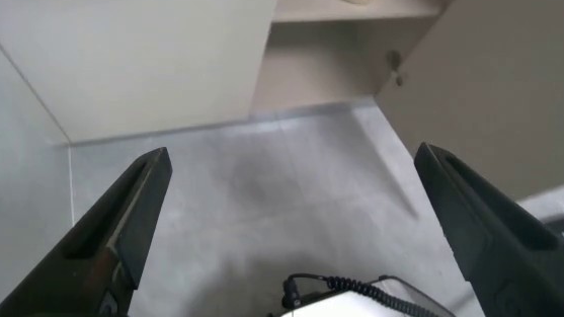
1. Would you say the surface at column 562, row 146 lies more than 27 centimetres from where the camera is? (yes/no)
Yes
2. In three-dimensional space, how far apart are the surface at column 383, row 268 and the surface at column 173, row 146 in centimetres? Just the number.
65.1
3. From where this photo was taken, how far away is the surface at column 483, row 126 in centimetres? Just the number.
68.8
